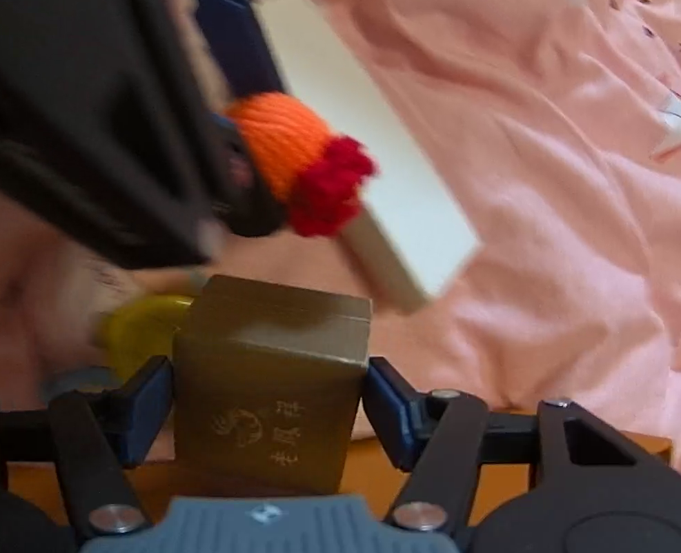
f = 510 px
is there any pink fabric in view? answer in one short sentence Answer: yes, there's wrinkled pink fabric in the background.
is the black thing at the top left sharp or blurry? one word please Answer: blurry
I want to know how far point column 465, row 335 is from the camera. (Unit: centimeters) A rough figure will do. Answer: About 26 centimeters.
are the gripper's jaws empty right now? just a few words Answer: no, they're holding something
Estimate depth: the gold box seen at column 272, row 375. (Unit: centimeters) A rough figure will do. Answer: About 13 centimeters.
